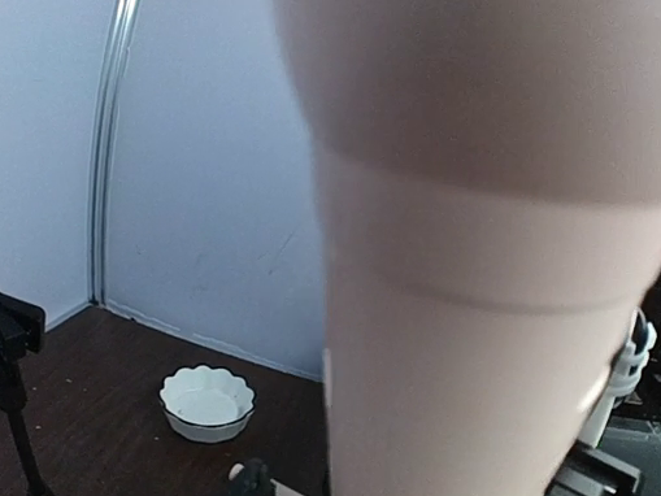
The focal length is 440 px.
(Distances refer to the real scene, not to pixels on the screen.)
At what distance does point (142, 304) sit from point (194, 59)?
49.7 centimetres

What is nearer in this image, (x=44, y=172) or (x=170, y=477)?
(x=170, y=477)

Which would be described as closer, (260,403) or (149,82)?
(260,403)

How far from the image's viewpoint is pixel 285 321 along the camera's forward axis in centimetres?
79.8

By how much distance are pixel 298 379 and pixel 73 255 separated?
0.504 meters

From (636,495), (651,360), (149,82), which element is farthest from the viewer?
(651,360)

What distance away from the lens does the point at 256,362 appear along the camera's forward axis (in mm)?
752

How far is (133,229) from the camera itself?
2.685 ft

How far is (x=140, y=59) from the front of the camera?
72.9cm

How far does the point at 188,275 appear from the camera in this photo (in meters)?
0.816

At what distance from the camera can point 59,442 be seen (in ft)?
1.531

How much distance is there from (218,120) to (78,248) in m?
0.386

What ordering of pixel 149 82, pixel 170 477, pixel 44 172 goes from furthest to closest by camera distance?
pixel 149 82
pixel 44 172
pixel 170 477

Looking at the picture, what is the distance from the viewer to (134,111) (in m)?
0.756

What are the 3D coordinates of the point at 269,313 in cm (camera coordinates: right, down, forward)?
(-11.4, 12.1, 80.0)

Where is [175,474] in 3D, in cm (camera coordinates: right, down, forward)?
(-20.0, 28.0, 47.8)

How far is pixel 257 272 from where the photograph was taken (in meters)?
0.783

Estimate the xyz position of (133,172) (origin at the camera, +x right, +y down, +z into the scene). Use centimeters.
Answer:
(-38.5, -14.7, 78.7)

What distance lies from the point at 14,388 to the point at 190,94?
0.623 meters

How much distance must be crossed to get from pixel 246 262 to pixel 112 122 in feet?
1.263

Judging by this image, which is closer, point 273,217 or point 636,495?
point 636,495

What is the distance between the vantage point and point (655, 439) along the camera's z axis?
65.9 cm

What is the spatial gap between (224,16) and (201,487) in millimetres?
724
